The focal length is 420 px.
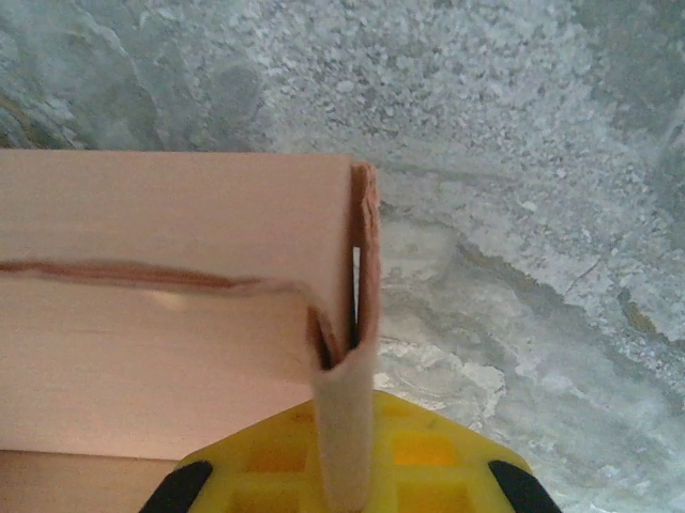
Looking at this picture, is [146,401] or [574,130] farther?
[146,401]

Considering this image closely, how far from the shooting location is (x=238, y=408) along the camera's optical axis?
0.370 ft

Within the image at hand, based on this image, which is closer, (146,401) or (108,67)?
(108,67)

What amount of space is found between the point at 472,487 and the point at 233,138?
0.262 feet

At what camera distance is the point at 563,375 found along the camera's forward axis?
0.11m

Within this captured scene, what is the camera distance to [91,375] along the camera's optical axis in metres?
0.11

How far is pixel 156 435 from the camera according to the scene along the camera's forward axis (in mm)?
122

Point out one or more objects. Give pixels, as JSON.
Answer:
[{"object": "doubled wall", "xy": [345, 406]}]

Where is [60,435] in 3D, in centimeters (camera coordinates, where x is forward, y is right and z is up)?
(12.4, -8.5, -5.4)

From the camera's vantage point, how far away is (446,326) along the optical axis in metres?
0.11

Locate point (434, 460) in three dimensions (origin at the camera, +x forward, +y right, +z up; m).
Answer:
(0.070, 0.015, -0.034)

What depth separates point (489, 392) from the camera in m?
0.11

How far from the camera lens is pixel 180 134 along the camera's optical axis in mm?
92

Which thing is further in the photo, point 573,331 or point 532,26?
point 573,331

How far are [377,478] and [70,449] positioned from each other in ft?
0.39

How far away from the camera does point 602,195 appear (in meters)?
0.09

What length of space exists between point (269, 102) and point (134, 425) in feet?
0.32
